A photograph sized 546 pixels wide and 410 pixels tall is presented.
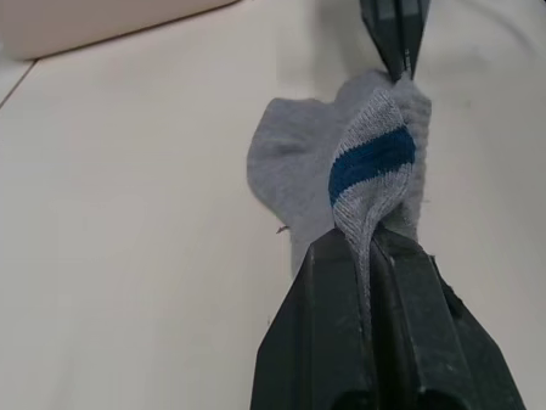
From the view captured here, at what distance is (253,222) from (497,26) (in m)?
0.201

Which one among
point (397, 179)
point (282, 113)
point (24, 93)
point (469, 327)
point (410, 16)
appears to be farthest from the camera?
point (24, 93)

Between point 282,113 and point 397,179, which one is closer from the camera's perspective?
point 397,179

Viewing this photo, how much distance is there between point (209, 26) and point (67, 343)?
294 millimetres

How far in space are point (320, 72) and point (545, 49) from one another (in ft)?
0.435

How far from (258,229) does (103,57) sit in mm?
279

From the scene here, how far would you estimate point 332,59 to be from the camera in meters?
0.312

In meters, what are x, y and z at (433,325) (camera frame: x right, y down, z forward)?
(0.022, 0.016, 0.063)

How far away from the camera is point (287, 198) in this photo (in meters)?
0.223

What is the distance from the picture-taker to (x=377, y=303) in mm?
73

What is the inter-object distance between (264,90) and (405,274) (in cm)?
25.1

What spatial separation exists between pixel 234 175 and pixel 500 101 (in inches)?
5.65

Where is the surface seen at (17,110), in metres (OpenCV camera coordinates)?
(-0.199, -0.074, 0.390)

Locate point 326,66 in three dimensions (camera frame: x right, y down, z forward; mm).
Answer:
(35, -90, 308)

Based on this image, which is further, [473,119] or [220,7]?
[220,7]

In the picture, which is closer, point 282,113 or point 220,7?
point 282,113

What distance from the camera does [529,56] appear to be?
257 mm

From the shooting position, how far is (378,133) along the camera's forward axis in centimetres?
9.7

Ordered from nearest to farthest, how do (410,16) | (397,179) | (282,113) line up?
(397,179)
(410,16)
(282,113)

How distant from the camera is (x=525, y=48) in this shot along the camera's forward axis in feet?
0.863

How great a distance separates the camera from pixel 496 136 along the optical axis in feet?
0.723

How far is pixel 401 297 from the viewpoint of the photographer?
0.219ft

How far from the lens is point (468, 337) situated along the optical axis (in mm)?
63
